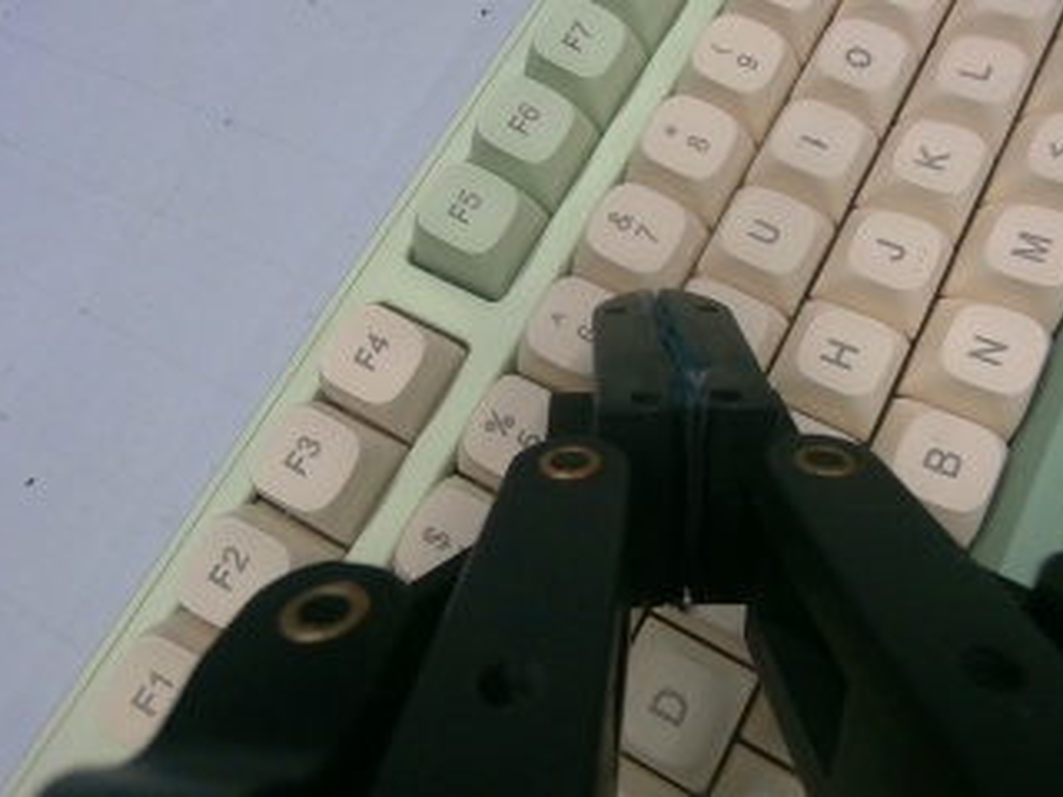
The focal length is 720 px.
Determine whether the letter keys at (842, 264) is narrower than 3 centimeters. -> yes
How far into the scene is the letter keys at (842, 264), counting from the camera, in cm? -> I'd say 11.4 centimeters.
